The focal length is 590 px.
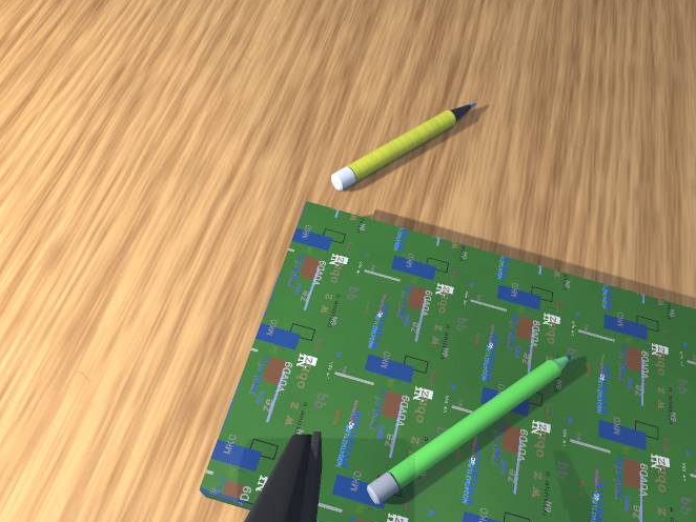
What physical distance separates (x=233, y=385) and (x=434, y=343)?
104 millimetres

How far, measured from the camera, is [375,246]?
31.8 centimetres

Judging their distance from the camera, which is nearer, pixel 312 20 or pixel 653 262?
pixel 653 262

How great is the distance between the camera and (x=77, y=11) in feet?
1.37

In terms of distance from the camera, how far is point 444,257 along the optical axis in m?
0.32

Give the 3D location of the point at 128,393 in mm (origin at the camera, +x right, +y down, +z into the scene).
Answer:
(-109, 66, 294)

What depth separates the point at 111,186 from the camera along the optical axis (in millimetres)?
351

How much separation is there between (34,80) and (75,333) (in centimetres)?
18.3

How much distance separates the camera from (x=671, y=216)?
0.38 m

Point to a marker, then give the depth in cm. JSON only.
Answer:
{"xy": [397, 147], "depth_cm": 37.1}

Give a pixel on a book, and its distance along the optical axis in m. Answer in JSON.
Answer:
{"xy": [442, 350], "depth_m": 0.293}

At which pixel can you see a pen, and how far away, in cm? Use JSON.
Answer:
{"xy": [464, 430], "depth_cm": 26.5}

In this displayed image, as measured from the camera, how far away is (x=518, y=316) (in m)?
0.31

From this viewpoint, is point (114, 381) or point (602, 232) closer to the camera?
point (114, 381)

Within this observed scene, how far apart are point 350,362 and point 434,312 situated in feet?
0.17

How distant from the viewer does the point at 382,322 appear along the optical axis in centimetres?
29.7

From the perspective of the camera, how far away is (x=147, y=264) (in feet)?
1.08

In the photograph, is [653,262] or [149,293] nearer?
[149,293]

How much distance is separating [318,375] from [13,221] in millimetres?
197

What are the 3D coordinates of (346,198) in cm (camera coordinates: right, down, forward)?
(-0.1, -3.8, 36.2)
